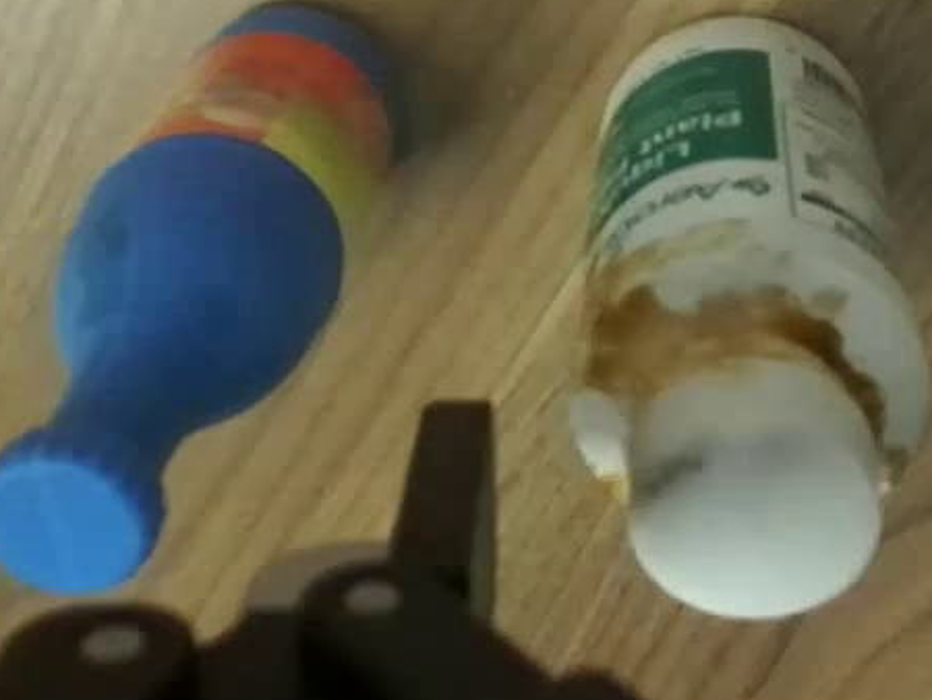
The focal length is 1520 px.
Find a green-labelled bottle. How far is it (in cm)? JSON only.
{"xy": [752, 303], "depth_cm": 16.6}
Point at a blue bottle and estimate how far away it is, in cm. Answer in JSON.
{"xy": [199, 284], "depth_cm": 17.0}
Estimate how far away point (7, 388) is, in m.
0.274
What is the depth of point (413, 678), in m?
0.107
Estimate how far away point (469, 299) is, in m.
0.259
